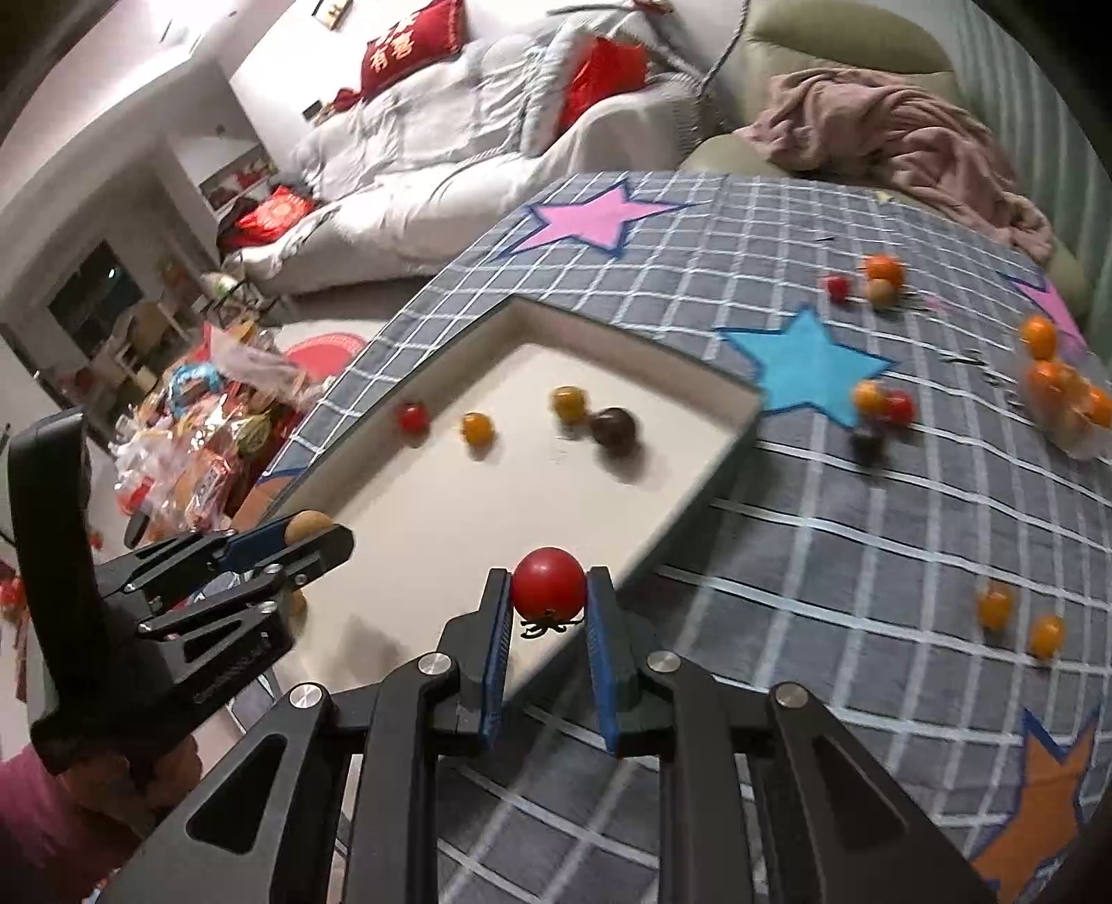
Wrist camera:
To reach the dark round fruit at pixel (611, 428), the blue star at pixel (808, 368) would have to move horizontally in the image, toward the left.
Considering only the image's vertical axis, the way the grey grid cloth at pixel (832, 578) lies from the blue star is down.
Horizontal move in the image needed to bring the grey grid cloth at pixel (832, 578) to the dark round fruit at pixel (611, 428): left.
